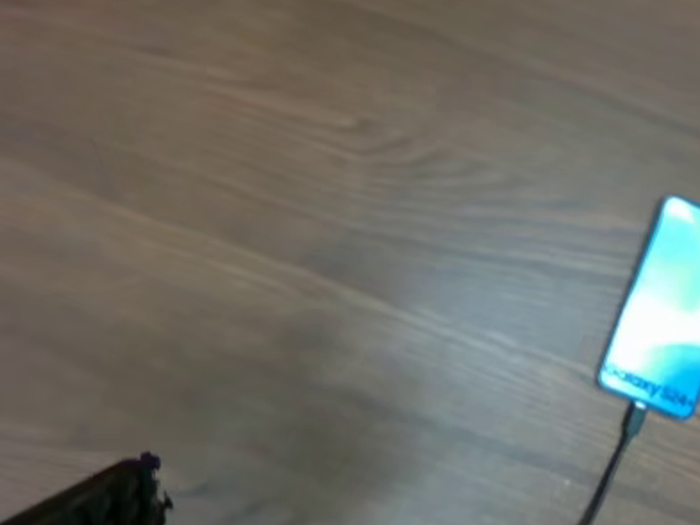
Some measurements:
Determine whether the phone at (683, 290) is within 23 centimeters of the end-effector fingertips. No.
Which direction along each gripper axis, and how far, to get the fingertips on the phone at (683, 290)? 18.4 centimeters right, 12.0 centimeters down and 32.0 centimeters forward.
